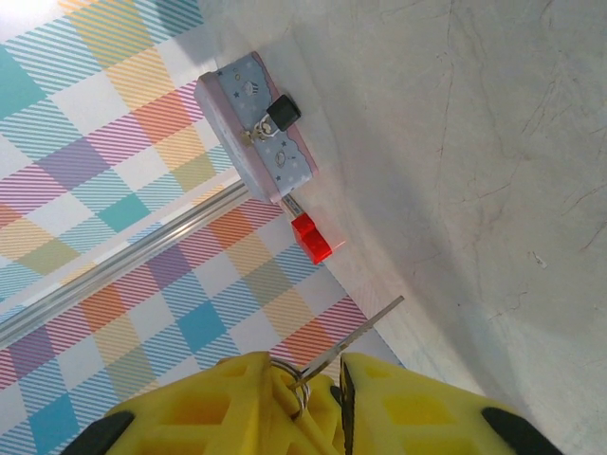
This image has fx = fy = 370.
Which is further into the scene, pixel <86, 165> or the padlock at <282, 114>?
Pixel <86, 165>
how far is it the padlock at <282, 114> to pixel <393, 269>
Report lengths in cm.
About 22.6 cm
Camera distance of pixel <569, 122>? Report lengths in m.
About 0.161 m
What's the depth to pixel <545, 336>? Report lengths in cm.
About 26.2 cm
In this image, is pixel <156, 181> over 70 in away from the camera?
No
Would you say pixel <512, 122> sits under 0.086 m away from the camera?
No
